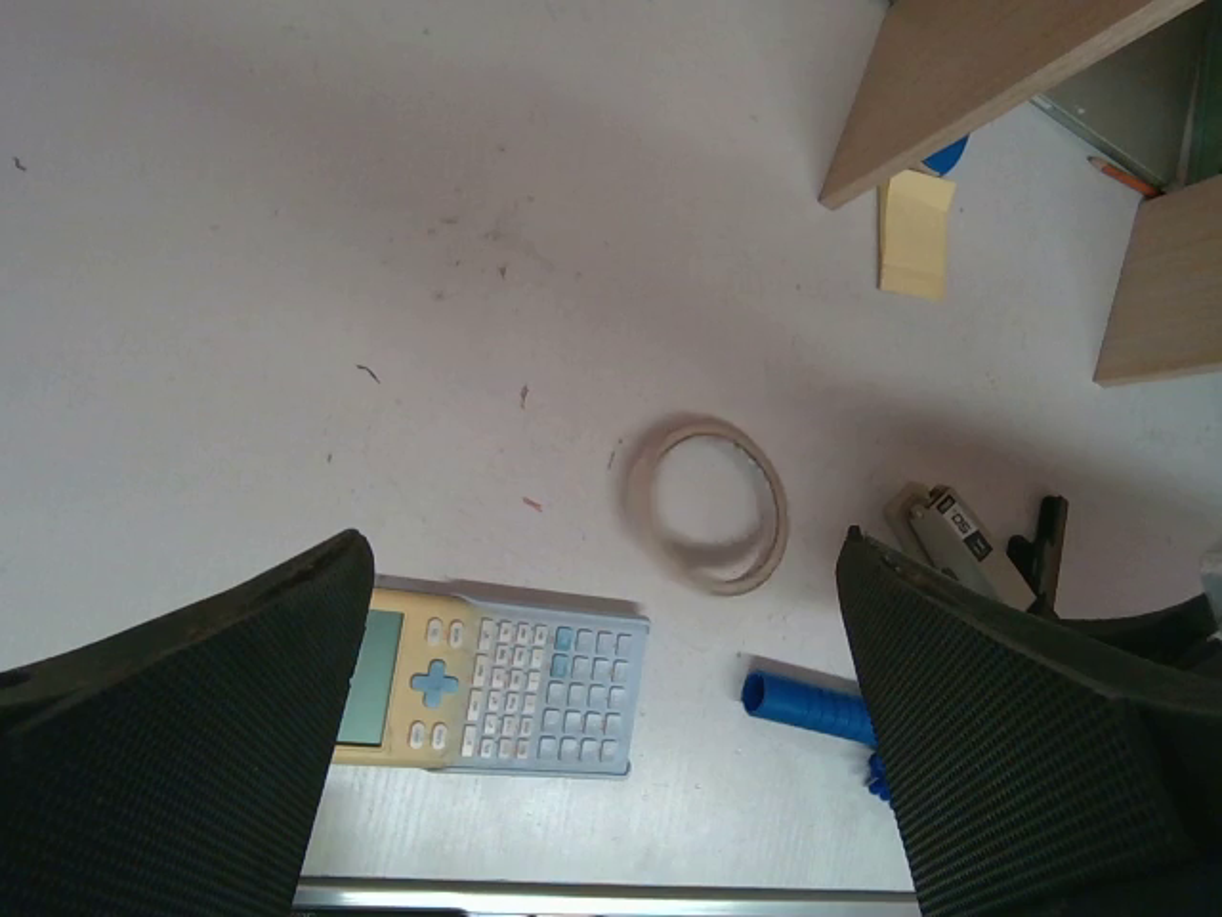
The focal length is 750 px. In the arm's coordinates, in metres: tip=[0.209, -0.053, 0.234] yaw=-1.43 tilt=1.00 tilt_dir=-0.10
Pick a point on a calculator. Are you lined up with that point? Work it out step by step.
Calculator: at (468, 686)
Going straight down, the gripper lands at: (434, 530)
Offset right in the image: about 0.015 m
Offset up in the image: about -0.071 m
Image right, in the arm's axes = (cos(yaw), sin(yaw)) = (cos(-1.43), sin(-1.43)) = (0.140, -0.990)
Image up, in the arm's axes = (-sin(yaw), cos(yaw)) = (0.990, 0.140)
Move = offset right * image right + offset up * image up = 0.015 * (0.140, -0.990) + (-0.071) * (0.990, 0.140) = (-0.068, -0.025) m
Goal = tip + move = (0.209, -0.053) + (-0.068, -0.025) = (0.141, -0.078) m
Distance to move = sqrt((-0.068)^2 + (-0.025)^2) = 0.072 m
Lined up (within 0.02 m)? 0.072 >= 0.02, so no
